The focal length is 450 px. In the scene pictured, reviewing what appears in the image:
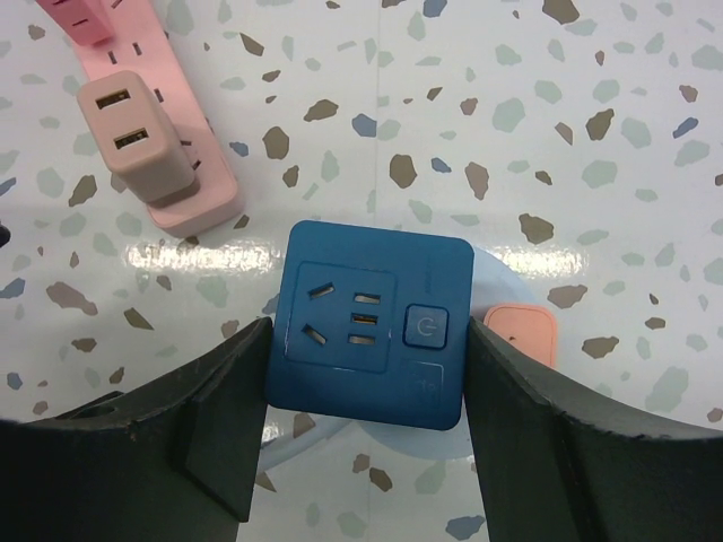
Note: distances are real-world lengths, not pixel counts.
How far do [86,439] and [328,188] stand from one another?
20.2 centimetres

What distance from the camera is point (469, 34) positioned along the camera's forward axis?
9.77 inches

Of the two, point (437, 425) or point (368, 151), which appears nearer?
point (437, 425)

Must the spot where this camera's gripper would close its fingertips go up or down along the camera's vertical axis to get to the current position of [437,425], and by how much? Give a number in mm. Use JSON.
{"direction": "down", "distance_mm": 26}

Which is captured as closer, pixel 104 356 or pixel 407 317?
pixel 407 317

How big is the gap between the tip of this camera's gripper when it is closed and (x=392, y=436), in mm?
94

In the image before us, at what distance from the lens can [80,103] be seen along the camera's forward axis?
16.9 centimetres

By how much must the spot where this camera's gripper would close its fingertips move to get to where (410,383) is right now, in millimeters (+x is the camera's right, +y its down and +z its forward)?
(13, 13, -18)

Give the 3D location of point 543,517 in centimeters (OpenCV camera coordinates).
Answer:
(3.0, 4.2, 7.7)

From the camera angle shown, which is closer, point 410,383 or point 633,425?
point 633,425

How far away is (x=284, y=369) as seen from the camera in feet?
0.433

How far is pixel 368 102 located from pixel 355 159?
1.34 inches

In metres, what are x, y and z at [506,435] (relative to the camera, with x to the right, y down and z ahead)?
(0.030, 0.034, 0.096)

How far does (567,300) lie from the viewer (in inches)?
9.11

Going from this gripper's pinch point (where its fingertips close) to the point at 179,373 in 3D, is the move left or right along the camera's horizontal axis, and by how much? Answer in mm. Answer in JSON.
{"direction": "left", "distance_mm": 41}

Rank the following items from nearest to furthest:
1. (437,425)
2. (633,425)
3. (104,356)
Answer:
(633,425)
(437,425)
(104,356)

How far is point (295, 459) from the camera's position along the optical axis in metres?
0.227

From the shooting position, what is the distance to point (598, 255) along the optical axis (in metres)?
0.233

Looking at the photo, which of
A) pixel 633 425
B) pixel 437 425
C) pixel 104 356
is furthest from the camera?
pixel 104 356

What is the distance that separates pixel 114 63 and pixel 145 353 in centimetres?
14.8

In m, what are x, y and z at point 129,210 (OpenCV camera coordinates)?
(-0.133, -0.037, 0.243)

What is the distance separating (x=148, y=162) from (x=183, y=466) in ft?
0.430

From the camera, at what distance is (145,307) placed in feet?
0.777

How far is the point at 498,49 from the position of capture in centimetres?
24.7

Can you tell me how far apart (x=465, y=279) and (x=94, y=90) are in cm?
15.8

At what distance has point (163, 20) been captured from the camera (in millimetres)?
254

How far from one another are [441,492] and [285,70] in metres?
0.242
